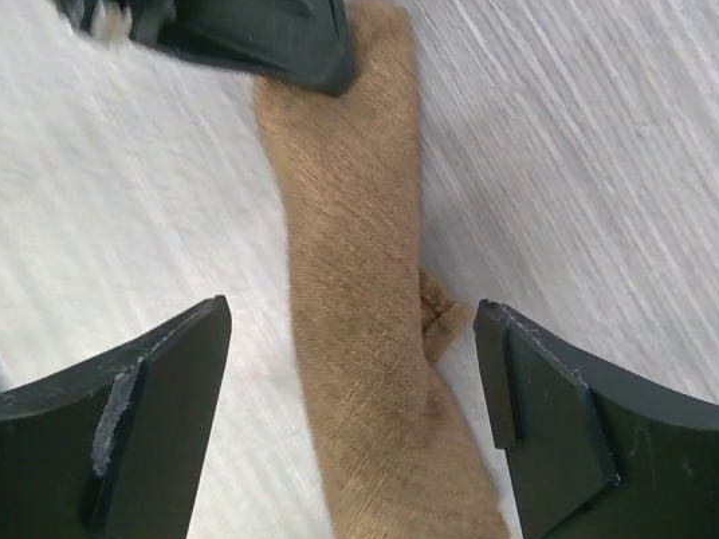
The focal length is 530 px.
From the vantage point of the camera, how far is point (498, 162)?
0.21m

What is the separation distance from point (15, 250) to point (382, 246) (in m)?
0.18

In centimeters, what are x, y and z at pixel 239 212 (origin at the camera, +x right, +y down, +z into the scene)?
(-5.1, -2.4, 22.3)

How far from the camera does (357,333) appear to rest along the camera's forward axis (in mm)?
173

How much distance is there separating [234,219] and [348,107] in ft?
0.23

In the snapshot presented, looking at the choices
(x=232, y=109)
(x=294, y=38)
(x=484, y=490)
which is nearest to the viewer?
(x=294, y=38)

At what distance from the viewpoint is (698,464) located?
55 mm

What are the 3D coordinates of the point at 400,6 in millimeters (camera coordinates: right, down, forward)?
(16, -105, 205)

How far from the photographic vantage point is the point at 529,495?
0.369 feet

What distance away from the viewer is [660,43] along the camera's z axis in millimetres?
194

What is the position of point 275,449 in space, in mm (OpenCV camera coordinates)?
(-36, 78, 230)

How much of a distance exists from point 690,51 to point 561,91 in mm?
49

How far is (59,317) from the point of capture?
23.9 centimetres

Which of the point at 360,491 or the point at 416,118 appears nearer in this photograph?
the point at 360,491

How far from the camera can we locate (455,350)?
0.22 m

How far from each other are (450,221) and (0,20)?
219 mm

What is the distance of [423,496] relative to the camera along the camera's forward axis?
174mm

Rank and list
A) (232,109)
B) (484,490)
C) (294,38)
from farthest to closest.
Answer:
(232,109), (484,490), (294,38)

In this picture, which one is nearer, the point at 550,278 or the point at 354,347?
the point at 354,347

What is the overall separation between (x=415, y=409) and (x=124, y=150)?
0.541ft

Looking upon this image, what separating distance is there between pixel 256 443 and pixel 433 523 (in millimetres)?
90

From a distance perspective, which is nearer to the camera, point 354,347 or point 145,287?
point 354,347

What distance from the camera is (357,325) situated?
0.569 feet
